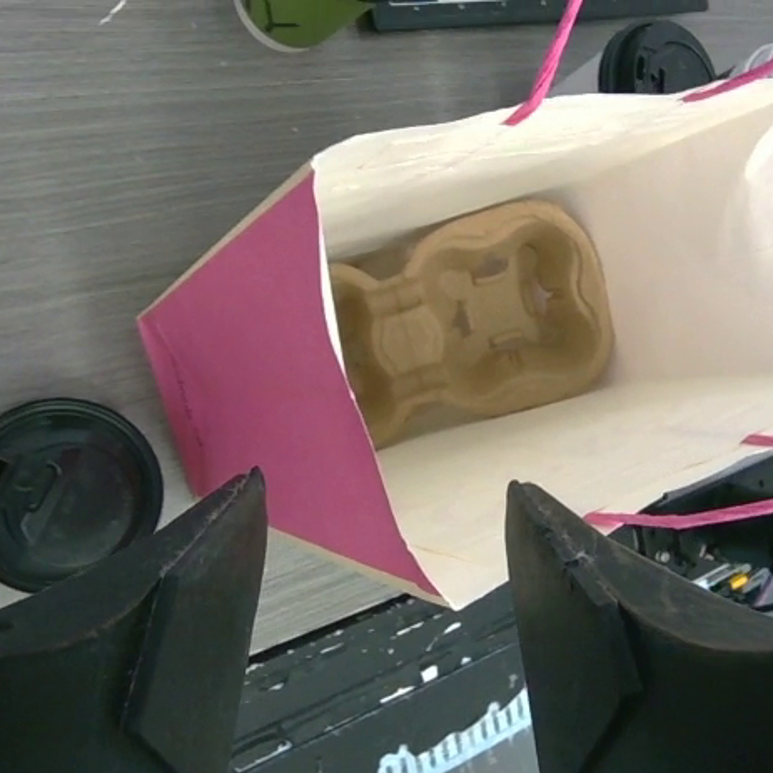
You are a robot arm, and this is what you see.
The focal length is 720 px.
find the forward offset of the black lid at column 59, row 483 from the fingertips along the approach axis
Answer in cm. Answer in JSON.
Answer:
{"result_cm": 11.3}
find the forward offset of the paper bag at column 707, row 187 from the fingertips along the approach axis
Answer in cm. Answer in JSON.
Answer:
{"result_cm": 19.3}
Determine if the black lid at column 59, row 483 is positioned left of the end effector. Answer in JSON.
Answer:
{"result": true}
